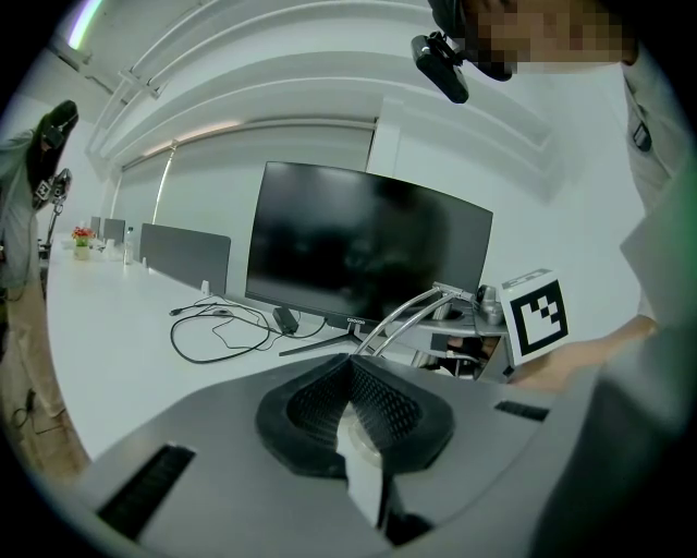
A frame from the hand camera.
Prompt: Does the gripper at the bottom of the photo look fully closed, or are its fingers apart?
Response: Its fingers look partly open, spread apart towards the camera and meeting or nearly meeting at the far end.

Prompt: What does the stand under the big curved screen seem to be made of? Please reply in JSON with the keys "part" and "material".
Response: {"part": "screen stand", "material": "dark metal or plastic"}

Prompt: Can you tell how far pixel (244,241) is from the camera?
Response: 0.850 metres

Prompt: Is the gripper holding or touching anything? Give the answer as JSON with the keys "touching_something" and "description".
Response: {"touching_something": true, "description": "a pale, flat, narrow piece between the black textured fingers; it is unclear what it is or whether it is part of the gripper"}

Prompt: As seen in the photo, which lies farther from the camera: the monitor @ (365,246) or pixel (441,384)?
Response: the monitor @ (365,246)

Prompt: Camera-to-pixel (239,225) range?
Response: 0.844 metres

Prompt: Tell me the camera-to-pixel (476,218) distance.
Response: 0.352 metres

